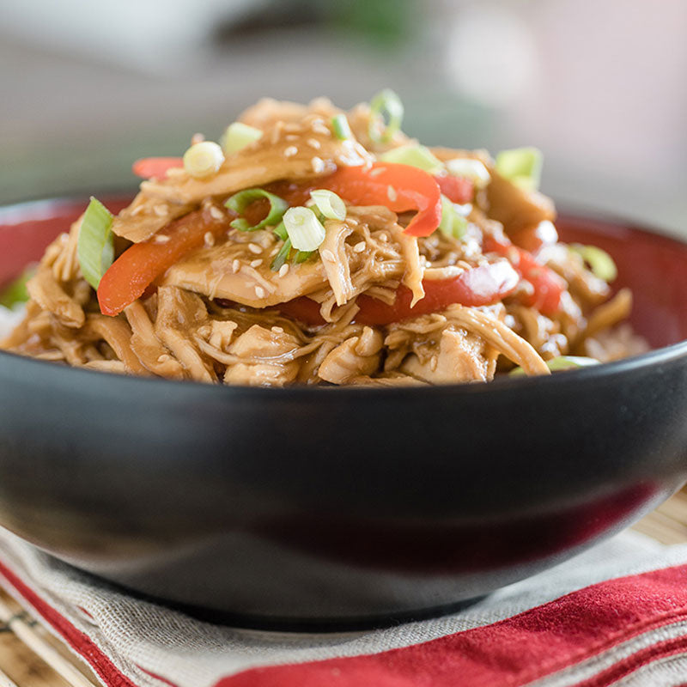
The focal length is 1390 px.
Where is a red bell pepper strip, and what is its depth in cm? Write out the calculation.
Position in the image: (432, 301)
Edge pixels: (282, 313), (518, 281)
Span in the image = √((518 - 282)² + (313 - 281)²) = 238 px
Physical span ≈ 5.5 cm
Depth = focal length · physical span / span in the image = 1390 · 5.5 / 238 = 32.1 cm
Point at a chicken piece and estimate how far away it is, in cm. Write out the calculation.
Position in the image: (268, 162)
Edge pixels: (146, 193), (354, 140)
Span in the image = √((354 - 146)² + (193 - 140)²) = 215 px
Physical span ≈ 5.1 cm
Depth = focal length · physical span / span in the image = 1390 · 5.1 / 215 = 33.0 cm
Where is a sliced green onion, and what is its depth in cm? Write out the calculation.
Position in the image: (95, 242)
Edge pixels: (94, 288), (97, 200)
Span in the image = √((97 - 94)² + (288 - 200)²) = 88 px
Physical span ≈ 2.1 cm
Depth = focal length · physical span / span in the image = 1390 · 2.1 / 88 = 33.2 cm
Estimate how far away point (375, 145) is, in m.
0.370
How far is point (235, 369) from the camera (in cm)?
30.6
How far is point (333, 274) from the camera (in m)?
0.311
